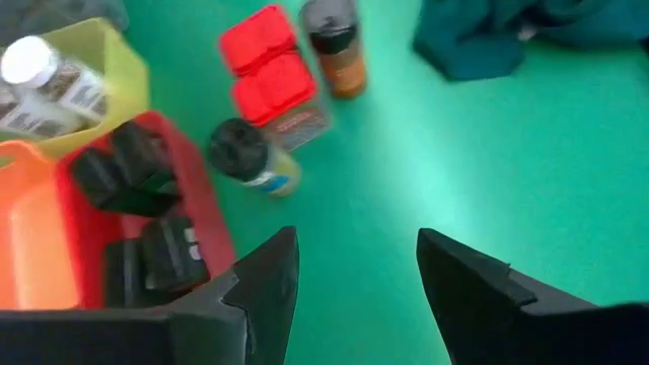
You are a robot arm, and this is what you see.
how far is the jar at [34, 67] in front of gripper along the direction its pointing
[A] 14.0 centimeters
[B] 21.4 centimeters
B
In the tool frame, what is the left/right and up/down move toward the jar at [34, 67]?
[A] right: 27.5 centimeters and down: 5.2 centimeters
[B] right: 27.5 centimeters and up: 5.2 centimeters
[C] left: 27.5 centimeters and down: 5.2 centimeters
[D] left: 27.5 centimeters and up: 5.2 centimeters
D
